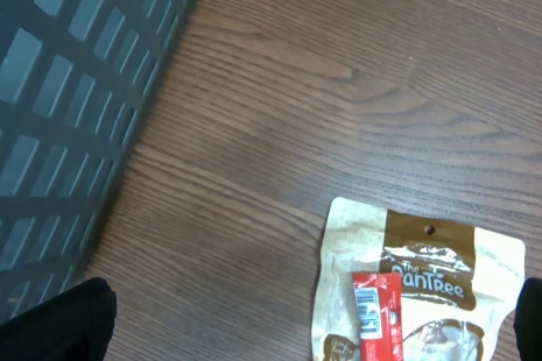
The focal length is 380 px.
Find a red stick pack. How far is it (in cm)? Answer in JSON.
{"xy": [375, 285], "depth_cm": 26.1}
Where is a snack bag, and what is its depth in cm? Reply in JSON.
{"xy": [459, 263], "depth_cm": 27.7}
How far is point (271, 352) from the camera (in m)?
0.283
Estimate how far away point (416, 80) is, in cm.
31.1
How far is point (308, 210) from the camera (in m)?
0.295
